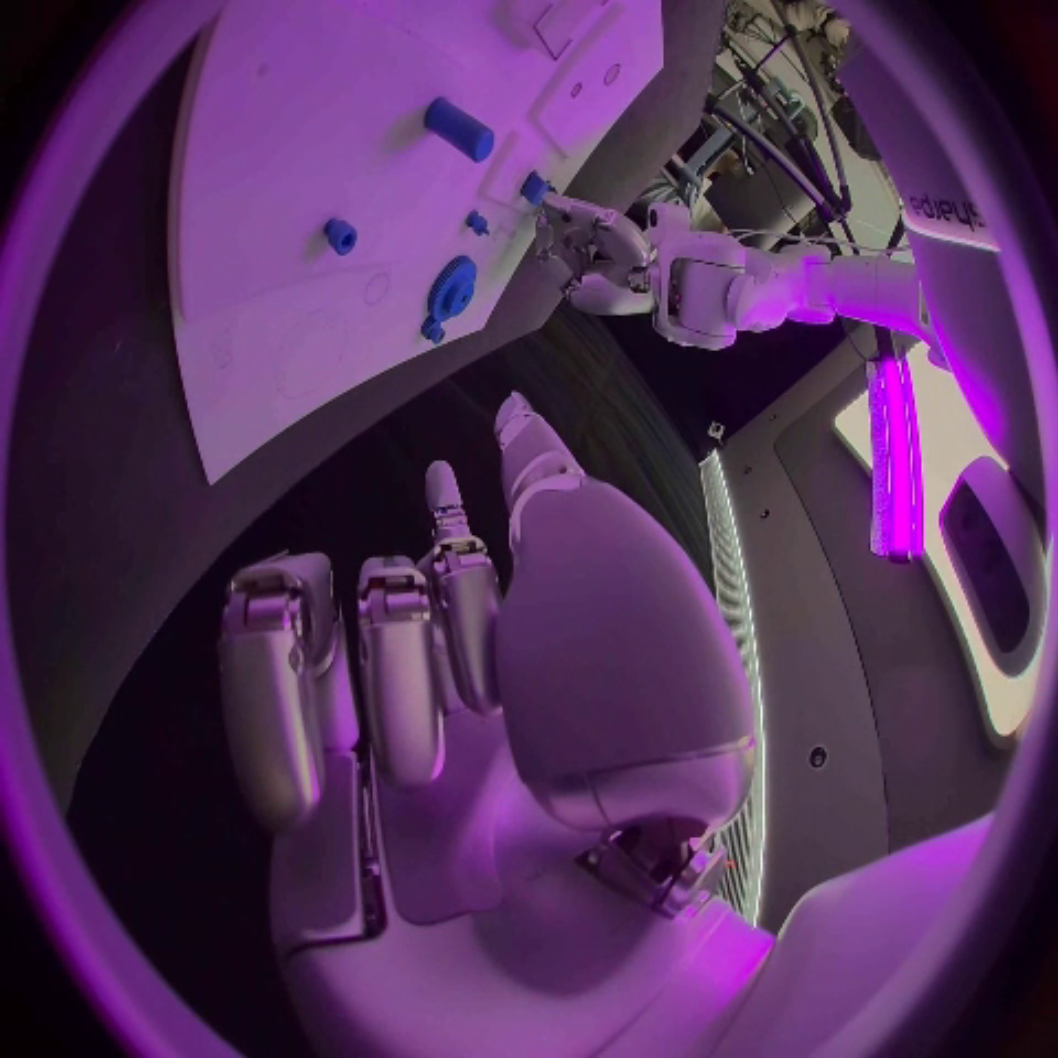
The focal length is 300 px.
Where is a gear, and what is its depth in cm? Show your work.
Pixel: (452, 294)
Opposite edges: (435, 316), (470, 263)
Size in pixels = √((470 − 435)² + (316 − 263)²) = 64 px
Physical size ≈ 5.6 cm
Depth = focal length × physical size ÷ size in pixels = 300 × 5.6 ÷ 64 = 26.2 cm
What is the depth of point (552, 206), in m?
0.230
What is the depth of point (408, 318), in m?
0.250
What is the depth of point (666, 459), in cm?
205.0
